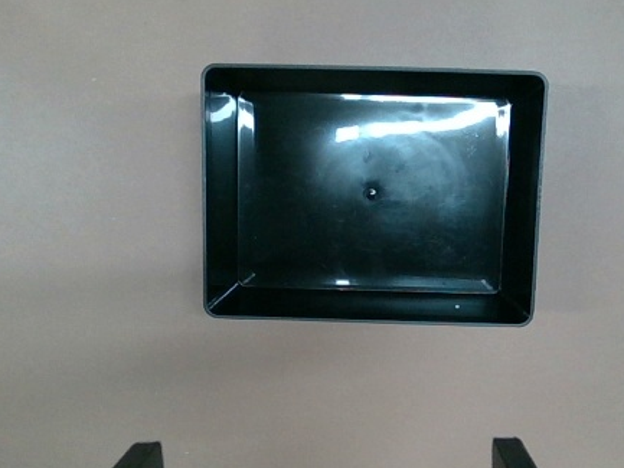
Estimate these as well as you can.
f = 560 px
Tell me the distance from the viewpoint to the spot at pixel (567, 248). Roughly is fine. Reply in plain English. Seen from the camera, the spot at pixel (567, 248) lies at a depth of 60 cm.
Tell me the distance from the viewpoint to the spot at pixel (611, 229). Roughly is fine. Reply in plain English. Seen from the camera, the spot at pixel (611, 229) lies at a depth of 59 cm.
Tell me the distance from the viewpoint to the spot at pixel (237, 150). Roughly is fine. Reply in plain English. Seen from the camera, the spot at pixel (237, 150) lies at a depth of 61 cm.
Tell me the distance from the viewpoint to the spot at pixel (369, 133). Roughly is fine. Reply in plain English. Seen from the camera, the spot at pixel (369, 133) lies at a depth of 60 cm.
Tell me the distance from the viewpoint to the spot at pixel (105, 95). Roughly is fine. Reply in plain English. Seen from the camera, the spot at pixel (105, 95) lies at a depth of 64 cm.
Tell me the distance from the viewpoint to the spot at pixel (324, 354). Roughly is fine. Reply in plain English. Seen from the camera, the spot at pixel (324, 354) lies at a depth of 64 cm.
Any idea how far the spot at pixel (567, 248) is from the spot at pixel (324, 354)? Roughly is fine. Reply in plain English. As the crow flies, the spot at pixel (567, 248) to the spot at pixel (324, 354) is 30 cm.
